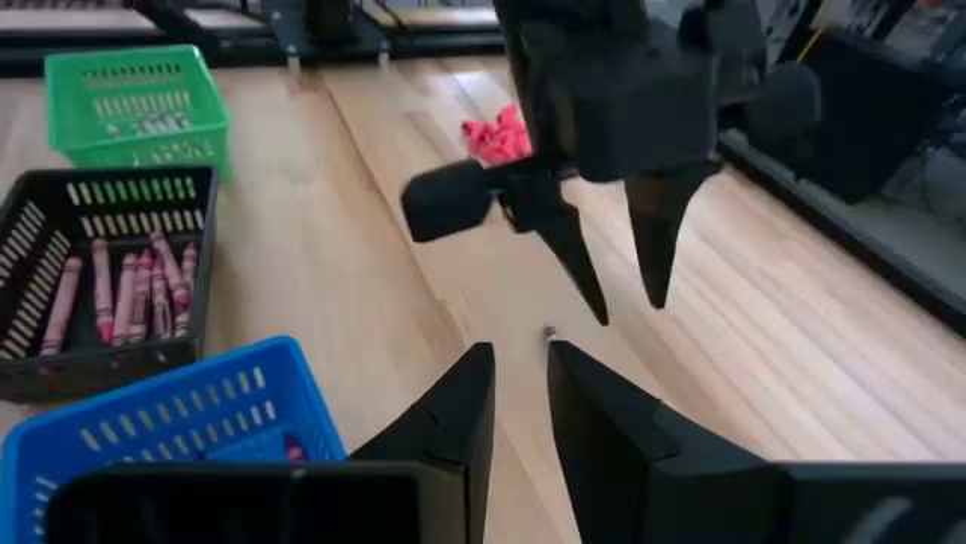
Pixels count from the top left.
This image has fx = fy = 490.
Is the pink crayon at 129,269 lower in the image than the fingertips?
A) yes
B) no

B

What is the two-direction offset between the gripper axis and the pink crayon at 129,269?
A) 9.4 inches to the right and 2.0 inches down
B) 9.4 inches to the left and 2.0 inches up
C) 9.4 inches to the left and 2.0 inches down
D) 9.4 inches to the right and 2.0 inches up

C

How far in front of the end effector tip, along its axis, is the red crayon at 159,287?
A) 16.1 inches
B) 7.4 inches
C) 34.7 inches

B

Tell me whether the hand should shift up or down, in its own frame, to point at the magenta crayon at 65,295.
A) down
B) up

A

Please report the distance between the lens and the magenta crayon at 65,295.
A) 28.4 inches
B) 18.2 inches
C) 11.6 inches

C

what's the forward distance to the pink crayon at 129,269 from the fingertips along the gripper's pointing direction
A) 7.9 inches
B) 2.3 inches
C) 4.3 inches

A

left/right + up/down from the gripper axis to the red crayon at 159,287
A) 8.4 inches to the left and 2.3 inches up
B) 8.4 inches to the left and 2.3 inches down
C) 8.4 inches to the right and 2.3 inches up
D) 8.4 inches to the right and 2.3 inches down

B

